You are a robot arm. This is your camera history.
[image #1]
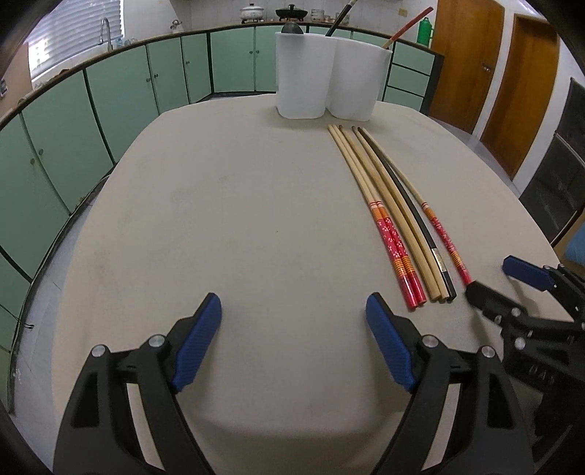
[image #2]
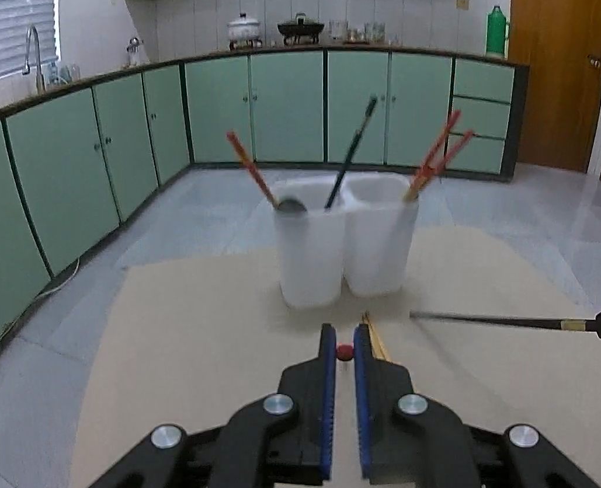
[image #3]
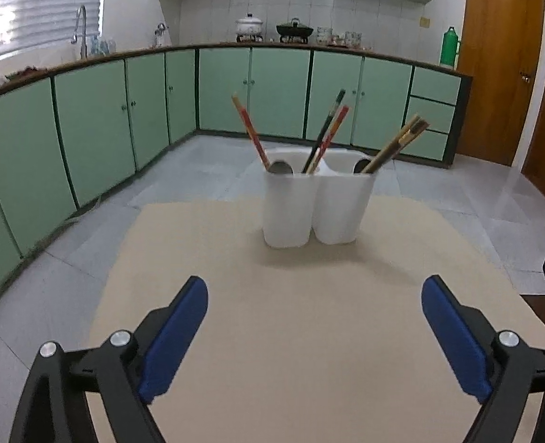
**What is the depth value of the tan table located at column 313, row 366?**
Seen from the camera, the tan table located at column 313, row 366 lies at a depth of 263 millimetres.

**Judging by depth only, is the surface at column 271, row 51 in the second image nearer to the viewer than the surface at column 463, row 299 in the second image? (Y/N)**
N.

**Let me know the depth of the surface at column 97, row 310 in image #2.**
The estimated depth of the surface at column 97, row 310 in image #2 from the camera is 1183 millimetres.

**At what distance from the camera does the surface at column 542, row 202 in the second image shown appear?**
The surface at column 542, row 202 in the second image shown sits 1768 millimetres from the camera.

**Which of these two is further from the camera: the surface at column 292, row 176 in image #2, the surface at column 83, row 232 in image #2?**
Of the two, the surface at column 292, row 176 in image #2 and the surface at column 83, row 232 in image #2, the farther is the surface at column 292, row 176 in image #2.

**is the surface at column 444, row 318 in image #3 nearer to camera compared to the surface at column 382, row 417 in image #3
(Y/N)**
Y.

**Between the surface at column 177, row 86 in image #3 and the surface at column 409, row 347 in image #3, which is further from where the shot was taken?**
Between the surface at column 409, row 347 in image #3 and the surface at column 177, row 86 in image #3, the object deeper in the scene is the surface at column 177, row 86 in image #3.

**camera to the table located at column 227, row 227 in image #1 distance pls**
The table located at column 227, row 227 in image #1 sits 154 millimetres from the camera.

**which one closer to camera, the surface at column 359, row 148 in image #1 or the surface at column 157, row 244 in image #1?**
Measured from the camera, the closer of the surface at column 359, row 148 in image #1 and the surface at column 157, row 244 in image #1 is the surface at column 157, row 244 in image #1.

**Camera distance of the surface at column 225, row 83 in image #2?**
From the lens, the surface at column 225, row 83 in image #2 is about 2086 millimetres away.

